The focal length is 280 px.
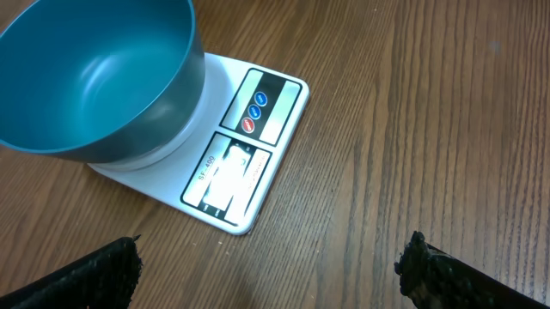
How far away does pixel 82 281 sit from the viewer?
70 millimetres

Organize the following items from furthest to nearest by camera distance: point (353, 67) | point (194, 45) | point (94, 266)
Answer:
point (353, 67) > point (194, 45) > point (94, 266)

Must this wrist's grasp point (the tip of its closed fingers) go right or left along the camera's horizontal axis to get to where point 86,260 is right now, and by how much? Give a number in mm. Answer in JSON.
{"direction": "left", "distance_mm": 50}

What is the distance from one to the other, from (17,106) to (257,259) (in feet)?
0.73

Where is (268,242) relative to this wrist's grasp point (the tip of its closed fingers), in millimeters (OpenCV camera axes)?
(-5, 37, 131)

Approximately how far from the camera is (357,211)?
225mm

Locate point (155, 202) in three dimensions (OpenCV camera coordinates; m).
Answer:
(-0.110, 0.044, 0.255)

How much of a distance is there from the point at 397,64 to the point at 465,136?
92 mm

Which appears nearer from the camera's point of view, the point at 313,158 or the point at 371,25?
the point at 313,158

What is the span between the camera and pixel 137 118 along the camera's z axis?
16.8 cm

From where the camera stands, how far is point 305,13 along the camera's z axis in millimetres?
317

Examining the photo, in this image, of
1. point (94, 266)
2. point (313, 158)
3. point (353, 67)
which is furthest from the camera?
point (353, 67)

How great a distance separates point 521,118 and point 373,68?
0.13m

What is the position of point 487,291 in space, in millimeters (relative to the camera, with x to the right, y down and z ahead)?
(48, 31, 62)

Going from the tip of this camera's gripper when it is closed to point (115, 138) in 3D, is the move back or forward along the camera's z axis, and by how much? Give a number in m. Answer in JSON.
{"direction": "forward", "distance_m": 0.075}

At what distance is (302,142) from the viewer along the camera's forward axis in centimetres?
25.6

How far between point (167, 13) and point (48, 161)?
0.20 metres

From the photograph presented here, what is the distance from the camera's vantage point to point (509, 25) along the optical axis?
0.887ft

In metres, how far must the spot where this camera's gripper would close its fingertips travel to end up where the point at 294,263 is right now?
0.13

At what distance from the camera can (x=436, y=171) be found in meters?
0.23

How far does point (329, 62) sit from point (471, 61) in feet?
0.43

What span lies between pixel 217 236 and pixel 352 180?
0.12 m

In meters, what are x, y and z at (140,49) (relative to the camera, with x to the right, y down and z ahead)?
(-0.134, -0.105, 0.275)

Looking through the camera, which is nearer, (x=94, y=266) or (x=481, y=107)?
(x=94, y=266)

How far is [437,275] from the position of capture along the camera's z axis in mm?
79

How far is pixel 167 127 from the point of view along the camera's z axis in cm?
19.8

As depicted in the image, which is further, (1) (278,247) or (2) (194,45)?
(1) (278,247)
